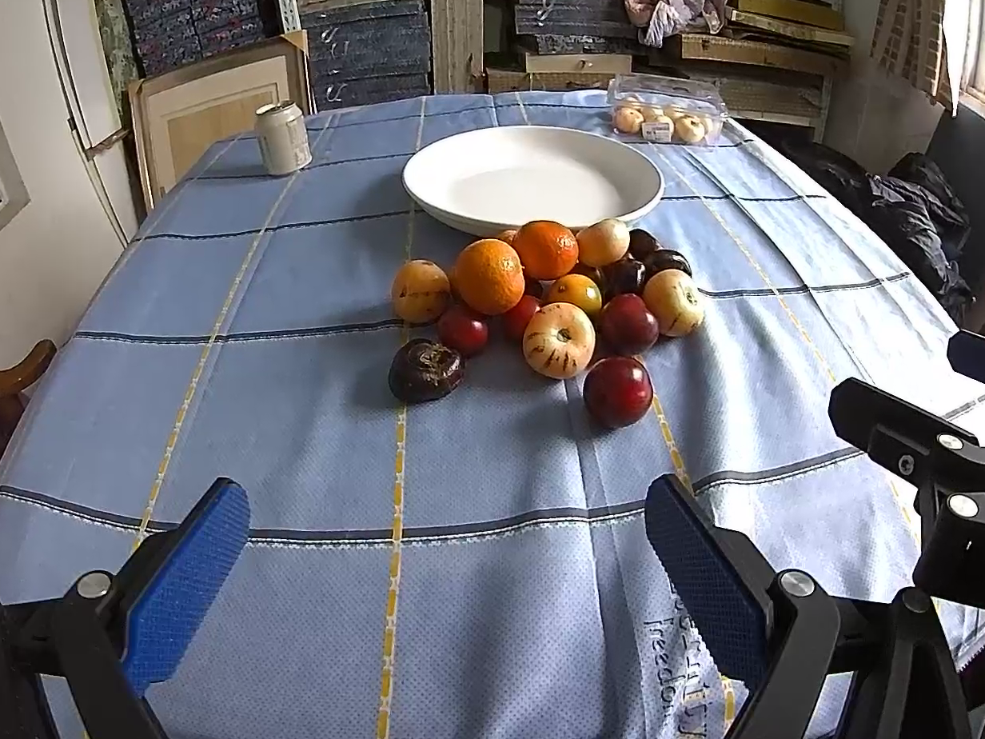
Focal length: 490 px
- the dark fruit grasp width: 42 millimeters.
- camera proximity the red plum vs the empty white plate: The red plum.
- farther of the drink can and the dark fruit: The drink can.
- spatial distance the drink can @ (282, 137) to the red plum @ (616, 389): 507 millimeters.
